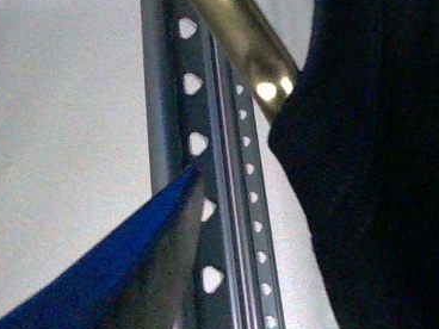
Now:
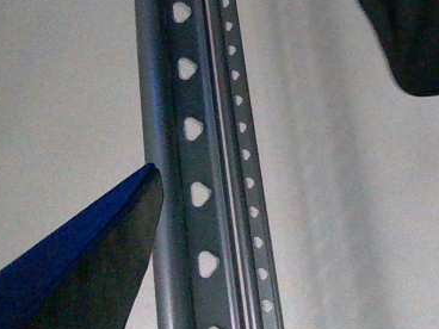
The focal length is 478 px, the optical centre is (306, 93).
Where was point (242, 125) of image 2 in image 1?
[246, 139]
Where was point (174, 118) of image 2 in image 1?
[180, 132]
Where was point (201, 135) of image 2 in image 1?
[206, 149]
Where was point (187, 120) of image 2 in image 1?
[193, 135]
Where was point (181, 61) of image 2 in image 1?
[187, 76]
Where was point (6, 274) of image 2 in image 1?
on the gripper
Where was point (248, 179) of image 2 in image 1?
[252, 193]
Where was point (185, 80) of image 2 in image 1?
[191, 95]
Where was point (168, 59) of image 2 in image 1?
[175, 73]
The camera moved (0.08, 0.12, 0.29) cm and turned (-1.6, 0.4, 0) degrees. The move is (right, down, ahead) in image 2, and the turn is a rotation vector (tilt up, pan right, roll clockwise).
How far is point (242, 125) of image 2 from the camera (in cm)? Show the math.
In image 1: (246, 139)
Lens distortion: small
With the camera's turn undone = (246, 139) rotated by (1.6, -0.4, 0) degrees = (243, 126)
Shift in x = 243 − 242 = 1 px, too small to triangulate
Depth ≈ 95.0 cm
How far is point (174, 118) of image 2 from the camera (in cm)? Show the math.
In image 1: (180, 132)
Lens distortion: small
With the camera's turn undone = (180, 132) rotated by (1.6, -0.4, 0) degrees = (177, 119)
Shift in x = 177 − 174 = 3 px, too small to triangulate
Depth ≈ 40.1 cm
